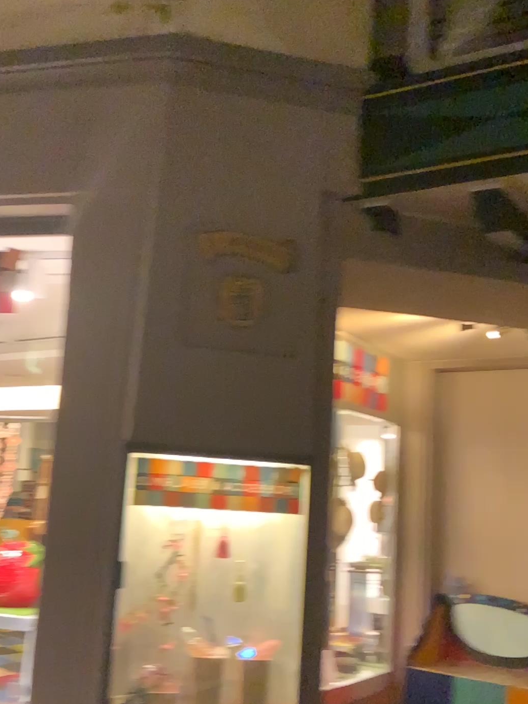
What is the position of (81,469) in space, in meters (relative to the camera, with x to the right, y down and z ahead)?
(-0.71, 0.46, 3.14)

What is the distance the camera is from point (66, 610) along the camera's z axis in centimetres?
307

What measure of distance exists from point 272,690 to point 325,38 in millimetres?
2699

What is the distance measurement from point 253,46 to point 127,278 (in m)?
1.14

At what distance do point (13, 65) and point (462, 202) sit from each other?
2.02 m

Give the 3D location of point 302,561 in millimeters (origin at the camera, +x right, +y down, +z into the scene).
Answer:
(151, 810, 3134)

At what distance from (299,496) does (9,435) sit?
1691 mm

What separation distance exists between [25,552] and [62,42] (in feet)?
7.74

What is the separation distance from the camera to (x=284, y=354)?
3254 millimetres

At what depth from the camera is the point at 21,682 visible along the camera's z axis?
339cm

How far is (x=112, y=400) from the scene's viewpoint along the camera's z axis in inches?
124

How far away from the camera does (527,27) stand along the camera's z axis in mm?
3249

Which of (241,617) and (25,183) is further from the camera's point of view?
(25,183)

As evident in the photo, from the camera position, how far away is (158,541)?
309 centimetres

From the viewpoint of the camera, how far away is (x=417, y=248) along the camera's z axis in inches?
142

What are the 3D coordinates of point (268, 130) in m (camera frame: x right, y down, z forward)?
(0.02, -0.94, 3.44)

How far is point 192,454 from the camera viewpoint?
3061mm

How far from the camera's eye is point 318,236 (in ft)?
11.3

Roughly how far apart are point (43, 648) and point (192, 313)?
55.3 inches
